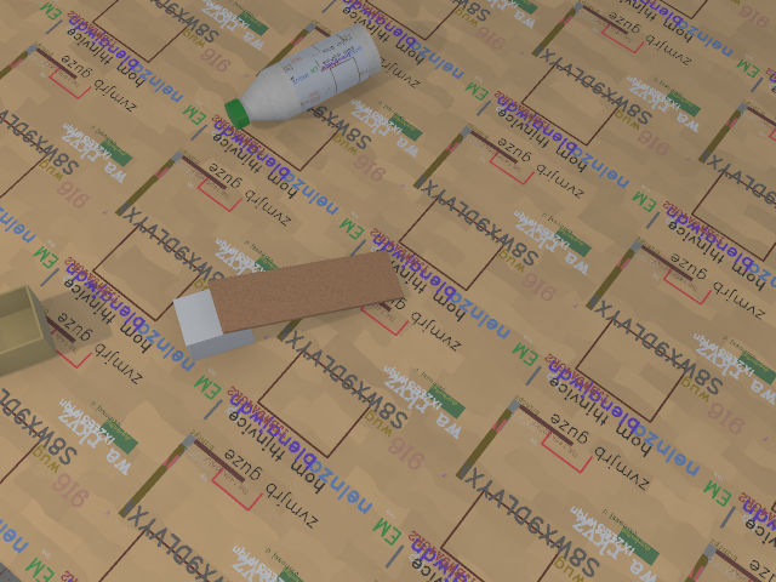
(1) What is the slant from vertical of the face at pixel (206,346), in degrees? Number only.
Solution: 1
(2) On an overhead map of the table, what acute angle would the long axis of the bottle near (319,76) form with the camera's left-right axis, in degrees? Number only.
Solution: 33
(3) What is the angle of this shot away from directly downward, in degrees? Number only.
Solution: 23
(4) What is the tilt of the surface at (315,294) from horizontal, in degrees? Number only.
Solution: 16
